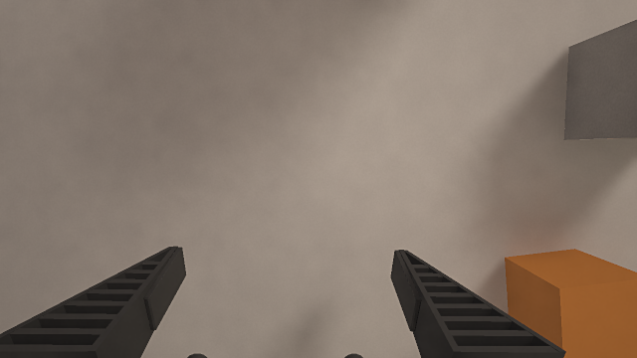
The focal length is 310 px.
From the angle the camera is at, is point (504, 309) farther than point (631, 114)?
Yes

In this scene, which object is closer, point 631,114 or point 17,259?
point 631,114

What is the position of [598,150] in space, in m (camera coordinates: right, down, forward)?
(0.132, -0.013, 0.148)

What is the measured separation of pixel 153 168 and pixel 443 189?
0.449ft

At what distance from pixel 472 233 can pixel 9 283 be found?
22.4 centimetres

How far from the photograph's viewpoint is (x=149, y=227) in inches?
5.88

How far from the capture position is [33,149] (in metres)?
0.145

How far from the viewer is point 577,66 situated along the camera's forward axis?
139 millimetres

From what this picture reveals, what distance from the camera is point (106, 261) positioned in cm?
15.1

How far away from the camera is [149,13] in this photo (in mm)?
140

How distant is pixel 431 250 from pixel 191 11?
15.7cm

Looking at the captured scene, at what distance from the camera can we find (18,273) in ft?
0.495

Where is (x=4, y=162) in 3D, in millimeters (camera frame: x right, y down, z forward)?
(-146, -8, 146)

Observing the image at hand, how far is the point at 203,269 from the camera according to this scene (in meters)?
0.152

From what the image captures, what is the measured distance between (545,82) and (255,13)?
13.7cm

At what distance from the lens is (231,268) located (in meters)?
0.152
